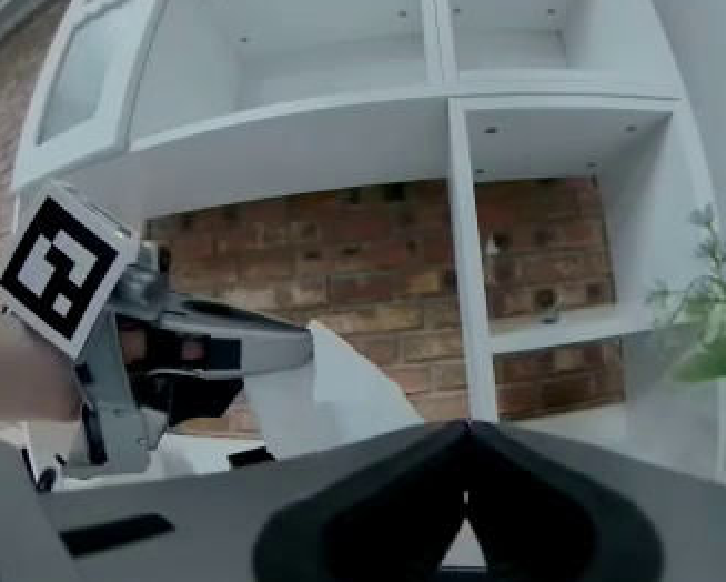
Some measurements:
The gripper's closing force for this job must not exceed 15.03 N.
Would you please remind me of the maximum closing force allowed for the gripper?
The maximum closing force allowed is 15.03 N.

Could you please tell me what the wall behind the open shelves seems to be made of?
The wall seems to be made of reddish-brown bricks.

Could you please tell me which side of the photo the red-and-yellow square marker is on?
The square marker is on the left side, but it is black and white rather than red and yellow.

depth check: the sheet at x=323, y=385 vs the spot at pixel x=376, y=141, which is farther
the spot at pixel x=376, y=141

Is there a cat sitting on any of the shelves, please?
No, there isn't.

How far does the camera sit from the spot at pixel x=613, y=114 (centimeters)?
around 27.0 centimetres

